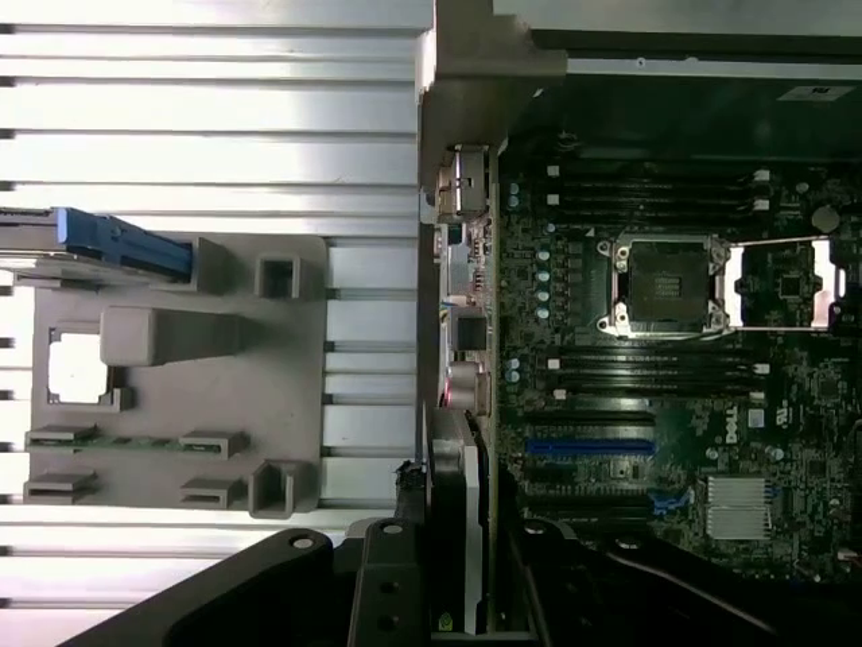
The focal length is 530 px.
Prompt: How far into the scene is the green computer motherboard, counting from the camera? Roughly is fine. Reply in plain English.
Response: Close to 379 mm.

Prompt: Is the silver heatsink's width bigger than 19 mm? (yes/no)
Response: yes

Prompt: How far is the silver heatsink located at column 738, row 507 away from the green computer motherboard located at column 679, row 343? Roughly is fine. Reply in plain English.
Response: Around 124 mm, point to point.

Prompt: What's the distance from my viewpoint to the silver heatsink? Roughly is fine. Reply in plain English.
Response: The silver heatsink sits about 374 mm away.

